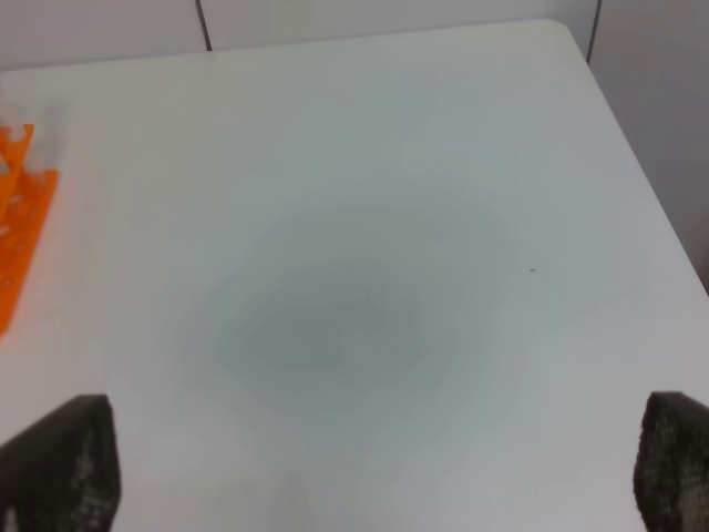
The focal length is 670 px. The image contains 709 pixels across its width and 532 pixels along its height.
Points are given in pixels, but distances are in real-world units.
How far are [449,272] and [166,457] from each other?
0.697 ft

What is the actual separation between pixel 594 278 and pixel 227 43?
1.370 ft

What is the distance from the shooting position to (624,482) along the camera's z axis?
353 mm

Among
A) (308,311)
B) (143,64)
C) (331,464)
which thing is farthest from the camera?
(143,64)

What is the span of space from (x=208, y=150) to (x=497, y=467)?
0.346m

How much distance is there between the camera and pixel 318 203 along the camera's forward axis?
1.679 ft

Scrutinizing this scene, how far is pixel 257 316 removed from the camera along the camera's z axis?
0.443 metres

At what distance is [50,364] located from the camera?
427 millimetres

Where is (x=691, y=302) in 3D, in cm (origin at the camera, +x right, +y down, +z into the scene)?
(21.2, 2.2, 43.1)

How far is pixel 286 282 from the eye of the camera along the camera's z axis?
0.461 meters

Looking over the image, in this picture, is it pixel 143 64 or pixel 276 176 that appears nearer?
pixel 276 176

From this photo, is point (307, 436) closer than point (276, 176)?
Yes

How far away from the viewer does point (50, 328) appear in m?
0.446

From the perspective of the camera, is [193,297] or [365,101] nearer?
[193,297]

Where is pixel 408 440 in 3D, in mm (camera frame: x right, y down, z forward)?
(29, 97, 377)

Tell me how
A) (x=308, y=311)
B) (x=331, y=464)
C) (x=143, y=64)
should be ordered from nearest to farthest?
(x=331, y=464) < (x=308, y=311) < (x=143, y=64)

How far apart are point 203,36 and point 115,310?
32.0cm

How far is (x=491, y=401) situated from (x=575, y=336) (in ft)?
0.235

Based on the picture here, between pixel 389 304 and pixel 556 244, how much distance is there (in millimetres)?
126

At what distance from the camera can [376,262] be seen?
46.8 centimetres

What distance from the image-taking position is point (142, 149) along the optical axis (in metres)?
0.564

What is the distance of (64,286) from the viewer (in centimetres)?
46.9

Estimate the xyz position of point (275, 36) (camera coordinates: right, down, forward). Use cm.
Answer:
(-7.9, -22.3, 65.7)
